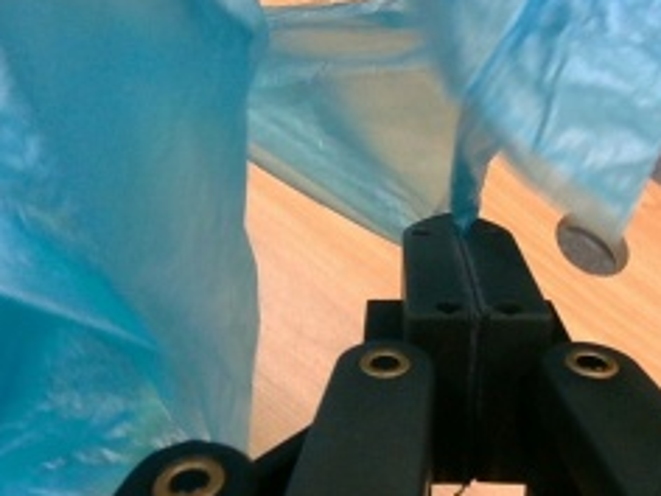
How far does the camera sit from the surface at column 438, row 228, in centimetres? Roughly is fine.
Roughly 12 centimetres from the viewpoint.

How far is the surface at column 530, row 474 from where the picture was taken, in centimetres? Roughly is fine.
The depth is 8 centimetres.

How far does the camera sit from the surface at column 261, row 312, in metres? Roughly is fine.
Roughly 0.33 metres from the viewpoint.

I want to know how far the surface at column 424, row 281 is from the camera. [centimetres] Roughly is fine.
The surface at column 424, row 281 sits about 9 centimetres away.

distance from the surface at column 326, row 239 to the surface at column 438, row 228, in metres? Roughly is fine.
It's about 0.23 metres.

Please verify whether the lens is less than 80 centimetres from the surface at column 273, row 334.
Yes

